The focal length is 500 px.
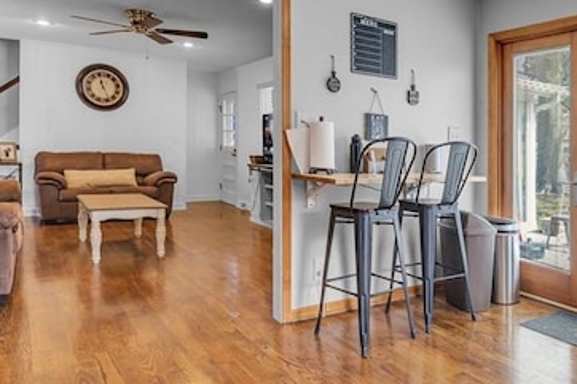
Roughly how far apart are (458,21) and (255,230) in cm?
388

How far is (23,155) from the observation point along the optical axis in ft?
26.3

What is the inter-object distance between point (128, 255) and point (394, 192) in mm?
3433

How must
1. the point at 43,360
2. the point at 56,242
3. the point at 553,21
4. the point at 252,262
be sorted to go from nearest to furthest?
the point at 43,360 → the point at 553,21 → the point at 252,262 → the point at 56,242

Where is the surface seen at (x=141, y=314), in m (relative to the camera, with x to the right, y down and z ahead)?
(-0.96, 0.82, 3.55)

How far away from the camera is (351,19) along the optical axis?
3.39 metres

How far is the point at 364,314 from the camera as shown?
2.80m

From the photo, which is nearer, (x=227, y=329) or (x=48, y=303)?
(x=227, y=329)

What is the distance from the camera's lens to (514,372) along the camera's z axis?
96.6 inches

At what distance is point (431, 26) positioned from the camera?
3.77m

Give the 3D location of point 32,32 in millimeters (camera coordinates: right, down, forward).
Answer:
(-3429, -2185, 7315)

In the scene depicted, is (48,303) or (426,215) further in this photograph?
(48,303)

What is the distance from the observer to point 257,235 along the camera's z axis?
643 cm

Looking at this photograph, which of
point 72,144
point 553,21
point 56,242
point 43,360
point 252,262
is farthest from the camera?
point 72,144

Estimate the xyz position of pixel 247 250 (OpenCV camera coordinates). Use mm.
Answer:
(-405, 627, 5502)

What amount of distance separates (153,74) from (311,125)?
6233 millimetres

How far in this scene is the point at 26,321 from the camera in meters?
3.47

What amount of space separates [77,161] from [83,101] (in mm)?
1041

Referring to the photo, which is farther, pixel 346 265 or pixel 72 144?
pixel 72 144

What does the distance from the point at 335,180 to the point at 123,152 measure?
6.37 meters

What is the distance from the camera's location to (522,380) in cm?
236

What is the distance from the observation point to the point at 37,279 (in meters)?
4.50

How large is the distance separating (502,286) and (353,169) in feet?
4.60
